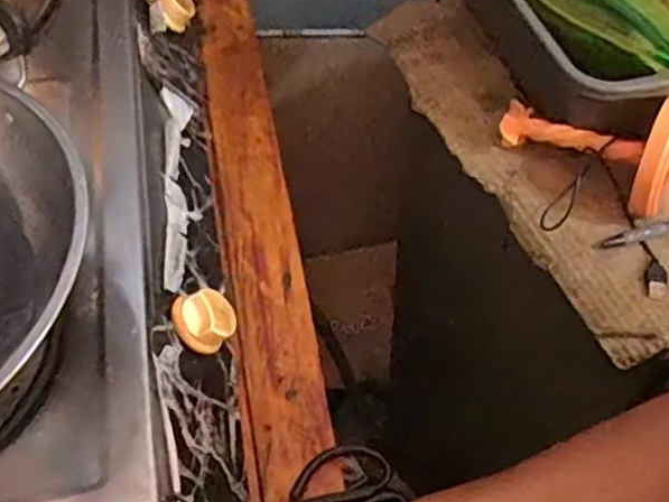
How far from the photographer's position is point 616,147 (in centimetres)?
53.0

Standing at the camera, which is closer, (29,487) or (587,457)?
(587,457)

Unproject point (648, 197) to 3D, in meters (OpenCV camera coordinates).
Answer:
(0.242, -0.040, 0.536)

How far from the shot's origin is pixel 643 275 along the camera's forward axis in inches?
19.82

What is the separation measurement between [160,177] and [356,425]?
93.1 centimetres

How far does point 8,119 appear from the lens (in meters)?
0.508

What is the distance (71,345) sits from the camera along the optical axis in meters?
0.526

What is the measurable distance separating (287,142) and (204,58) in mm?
749

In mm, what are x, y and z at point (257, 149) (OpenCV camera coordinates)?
(-81, -104, 773)

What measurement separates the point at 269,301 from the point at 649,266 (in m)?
0.331

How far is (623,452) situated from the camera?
37.3 centimetres

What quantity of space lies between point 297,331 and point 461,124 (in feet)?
0.753

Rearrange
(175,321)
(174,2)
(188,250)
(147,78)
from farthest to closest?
1. (174,2)
2. (147,78)
3. (188,250)
4. (175,321)

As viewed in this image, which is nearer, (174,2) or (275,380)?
(275,380)

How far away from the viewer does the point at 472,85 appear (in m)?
0.627

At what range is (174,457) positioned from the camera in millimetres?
467

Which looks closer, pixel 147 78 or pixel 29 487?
pixel 29 487

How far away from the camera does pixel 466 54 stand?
2.166 feet

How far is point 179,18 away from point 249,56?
118 mm

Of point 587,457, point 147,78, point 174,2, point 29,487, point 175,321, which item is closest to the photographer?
point 587,457

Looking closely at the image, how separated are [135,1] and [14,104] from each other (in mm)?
287

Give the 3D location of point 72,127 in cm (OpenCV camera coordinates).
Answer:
(-22.9, -10.5, 65.3)

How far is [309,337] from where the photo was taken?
0.634 m
